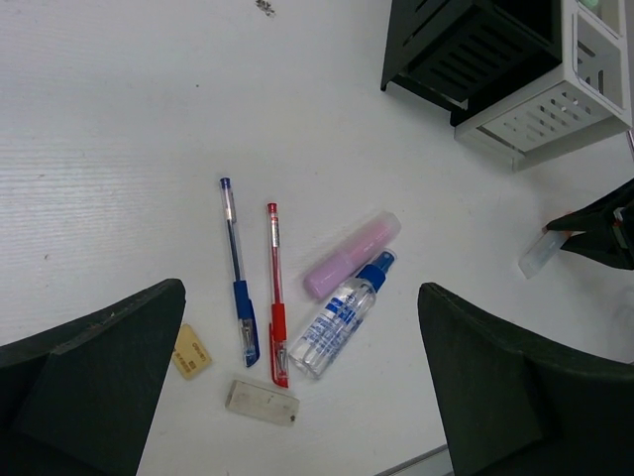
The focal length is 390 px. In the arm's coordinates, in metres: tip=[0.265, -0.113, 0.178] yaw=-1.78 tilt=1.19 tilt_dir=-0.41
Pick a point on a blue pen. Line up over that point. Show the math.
Blue pen: at (241, 293)
Spot straight below the gripper: (209, 316)
Gap right in the image ≈ 0.021 m
Gap up in the image ≈ 0.018 m
Image right, in the arm's axes = (cos(yaw), sin(yaw)) = (cos(-1.78), sin(-1.78)) = (-0.208, -0.978)
Image up, in the arm's axes = (-sin(yaw), cos(yaw)) = (0.978, -0.208)
Move = gap right × image right + gap up × image up = 0.021 × (-0.208, -0.978) + 0.018 × (0.978, -0.208) = (0.013, -0.024) m
New position = tip + move = (0.265, -0.113) + (0.013, -0.024) = (0.278, -0.137) m
Length of the move = √(0.013² + (-0.024)²) = 0.027 m
Lined up before the move (within 0.02 m)? 0.027 ≥ 0.02, so no
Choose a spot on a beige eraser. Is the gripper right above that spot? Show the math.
Beige eraser: at (190, 356)
Spot straight below the gripper: (209, 316)
Gap right in the image ≈ -0.013 m
Gap up in the image ≈ -0.028 m
Image right, in the arm's axes = (cos(yaw), sin(yaw)) = (cos(-1.78), sin(-1.78)) = (-0.208, -0.978)
Image up, in the arm's axes = (-sin(yaw), cos(yaw)) = (0.978, -0.208)
Move = gap right × image right + gap up × image up = -0.013 × (-0.208, -0.978) + (-0.028) × (0.978, -0.208) = (-0.025, 0.019) m
New position = tip + move = (0.265, -0.113) + (-0.025, 0.019) = (0.240, -0.094) m
Length of the move = √((-0.025)² + 0.019²) = 0.031 m
Lined up (within 0.02 m)? 0.031 ≥ 0.02, so no
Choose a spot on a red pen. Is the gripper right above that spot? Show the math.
Red pen: at (278, 314)
Spot straight below the gripper: (209, 316)
Gap right in the image ≈ 0.052 m
Gap up in the image ≈ 0.003 m
Image right, in the arm's axes = (cos(yaw), sin(yaw)) = (cos(-1.78), sin(-1.78)) = (-0.208, -0.978)
Image up, in the arm's axes = (-sin(yaw), cos(yaw)) = (0.978, -0.208)
Move = gap right × image right + gap up × image up = 0.052 × (-0.208, -0.978) + 0.003 × (0.978, -0.208) = (-0.008, -0.051) m
New position = tip + move = (0.265, -0.113) + (-0.008, -0.051) = (0.257, -0.164) m
Length of the move = √((-0.008)² + (-0.051)²) = 0.052 m
Lined up (within 0.02 m)? 0.052 ≥ 0.02, so no
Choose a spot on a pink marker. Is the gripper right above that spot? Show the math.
Pink marker: at (364, 245)
Spot straight below the gripper: (209, 316)
Gap right in the image ≈ 0.127 m
Gap up in the image ≈ 0.065 m
Image right, in the arm's axes = (cos(yaw), sin(yaw)) = (cos(-1.78), sin(-1.78)) = (-0.208, -0.978)
Image up, in the arm's axes = (-sin(yaw), cos(yaw)) = (0.978, -0.208)
Move = gap right × image right + gap up × image up = 0.127 × (-0.208, -0.978) + 0.065 × (0.978, -0.208) = (0.037, -0.138) m
New position = tip + move = (0.265, -0.113) + (0.037, -0.138) = (0.302, -0.251) m
Length of the move = √(0.037² + (-0.138)²) = 0.143 m
Lined up (within 0.02 m)? 0.143 ≥ 0.02, so no
